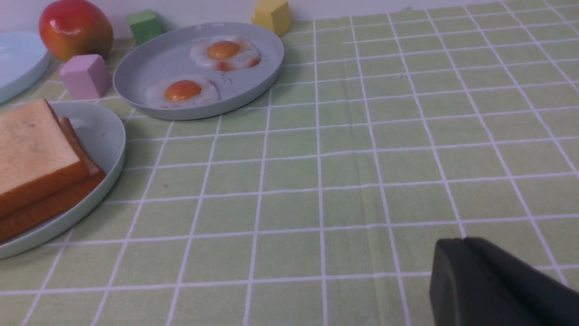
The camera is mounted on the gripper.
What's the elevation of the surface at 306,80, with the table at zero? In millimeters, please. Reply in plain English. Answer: Relative to the table, the height of the surface at 306,80 is 0 mm.
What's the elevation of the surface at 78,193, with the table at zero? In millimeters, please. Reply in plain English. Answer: Measured up from the table, the surface at 78,193 is at 17 mm.
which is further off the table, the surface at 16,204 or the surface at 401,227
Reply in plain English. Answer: Of the surface at 16,204 and the surface at 401,227, the surface at 16,204 is higher.
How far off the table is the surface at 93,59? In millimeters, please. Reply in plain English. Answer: The surface at 93,59 is 35 mm above the table.
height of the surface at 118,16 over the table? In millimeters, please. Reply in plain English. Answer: The surface at 118,16 is 25 mm above the table.
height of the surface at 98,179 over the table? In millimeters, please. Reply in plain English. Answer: Measured up from the table, the surface at 98,179 is at 19 mm.
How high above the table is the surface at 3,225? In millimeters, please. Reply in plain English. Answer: The surface at 3,225 is 21 mm above the table.
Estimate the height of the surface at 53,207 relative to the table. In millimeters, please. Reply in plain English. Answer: Relative to the table, the height of the surface at 53,207 is 15 mm.
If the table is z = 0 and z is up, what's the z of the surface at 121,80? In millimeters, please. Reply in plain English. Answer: Relative to the table, the height of the surface at 121,80 is 16 mm.
